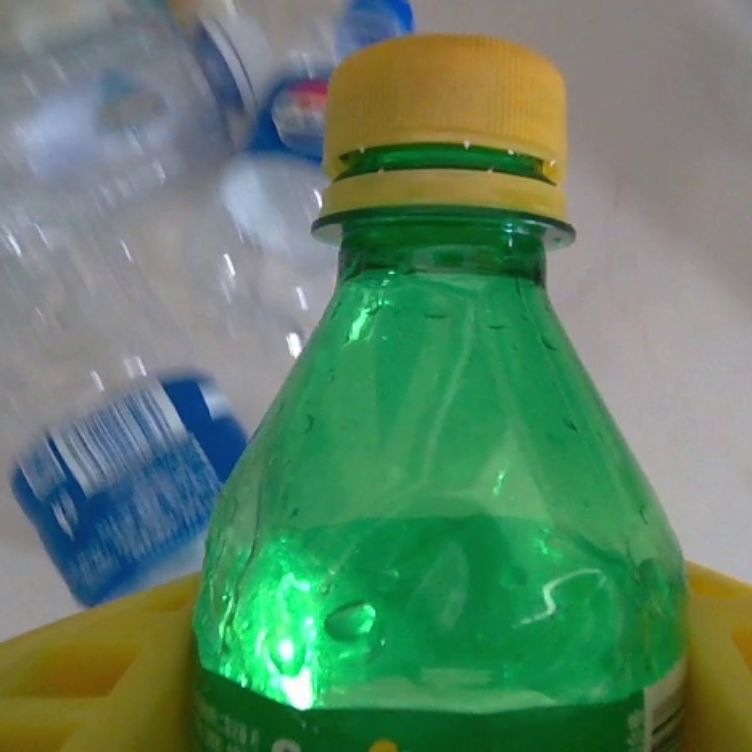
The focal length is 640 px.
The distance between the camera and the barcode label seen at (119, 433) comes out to 16.6 centimeters.
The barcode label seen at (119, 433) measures 1.7 centimeters across.
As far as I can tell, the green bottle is 6.1 centimeters from the camera.
